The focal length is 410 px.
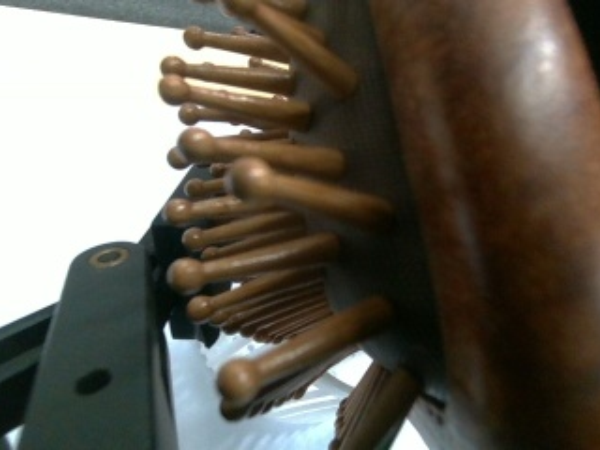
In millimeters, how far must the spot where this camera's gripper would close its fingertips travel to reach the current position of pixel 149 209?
143

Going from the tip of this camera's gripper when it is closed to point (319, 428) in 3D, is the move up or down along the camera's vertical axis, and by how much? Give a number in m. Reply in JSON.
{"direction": "down", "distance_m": 0.107}

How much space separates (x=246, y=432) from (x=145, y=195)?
0.13 metres

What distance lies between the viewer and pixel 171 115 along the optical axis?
0.26 meters

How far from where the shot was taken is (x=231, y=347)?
192 millimetres

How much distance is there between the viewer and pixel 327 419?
8.15 inches

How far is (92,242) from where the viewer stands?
19.6 cm

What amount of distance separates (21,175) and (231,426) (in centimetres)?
15.3

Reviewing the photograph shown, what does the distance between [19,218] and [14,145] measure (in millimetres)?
41

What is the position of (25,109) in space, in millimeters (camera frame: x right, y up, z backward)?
(-141, 59, -214)

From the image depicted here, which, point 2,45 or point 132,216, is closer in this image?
point 132,216

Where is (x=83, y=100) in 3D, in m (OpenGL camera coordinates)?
(-0.131, 0.075, -0.250)

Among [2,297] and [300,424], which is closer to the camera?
[2,297]

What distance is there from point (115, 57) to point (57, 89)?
5.1 centimetres

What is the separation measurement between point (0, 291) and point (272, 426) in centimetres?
13.0

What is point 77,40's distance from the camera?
0.895ft

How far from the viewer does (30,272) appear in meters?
0.18

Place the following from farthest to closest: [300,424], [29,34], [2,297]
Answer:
[29,34] > [300,424] > [2,297]

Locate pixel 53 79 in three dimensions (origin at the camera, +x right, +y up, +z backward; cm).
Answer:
(-14.8, 8.7, -24.9)

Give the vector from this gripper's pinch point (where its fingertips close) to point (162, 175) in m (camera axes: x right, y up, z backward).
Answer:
(-0.087, 0.024, -0.127)

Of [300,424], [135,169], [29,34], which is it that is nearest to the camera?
[300,424]

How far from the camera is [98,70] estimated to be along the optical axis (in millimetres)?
268

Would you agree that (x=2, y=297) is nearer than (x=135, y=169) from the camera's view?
Yes

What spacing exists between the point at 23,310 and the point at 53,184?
0.06 m

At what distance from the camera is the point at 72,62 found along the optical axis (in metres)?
0.26

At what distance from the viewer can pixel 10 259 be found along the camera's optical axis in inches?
6.95
